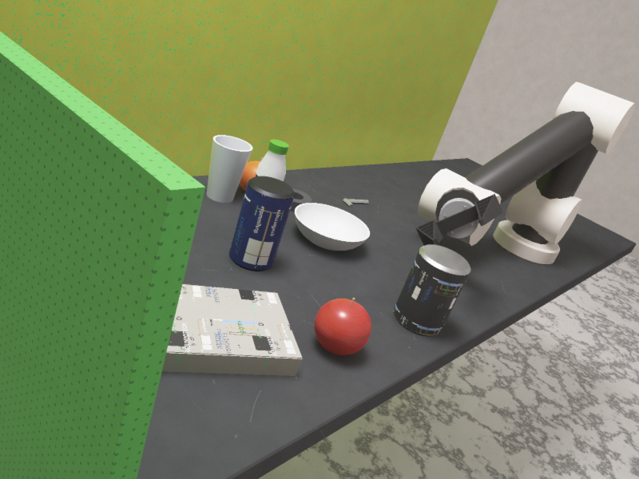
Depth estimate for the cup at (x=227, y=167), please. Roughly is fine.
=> 0.94 m.
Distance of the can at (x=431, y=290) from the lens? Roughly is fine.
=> 0.76 m.
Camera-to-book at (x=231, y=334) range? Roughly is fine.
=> 0.62 m.
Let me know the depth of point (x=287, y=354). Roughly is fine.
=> 0.62 m.
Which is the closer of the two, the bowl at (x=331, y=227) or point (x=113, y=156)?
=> Point (x=113, y=156).
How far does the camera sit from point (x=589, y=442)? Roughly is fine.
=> 1.85 m.
